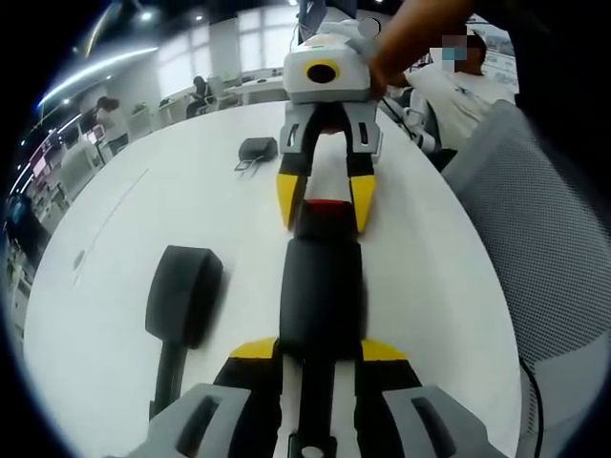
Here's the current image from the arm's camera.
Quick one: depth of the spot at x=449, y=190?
23.8 cm.
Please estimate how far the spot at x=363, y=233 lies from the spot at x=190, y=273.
15.0 cm.
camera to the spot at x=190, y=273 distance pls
12.4 cm.
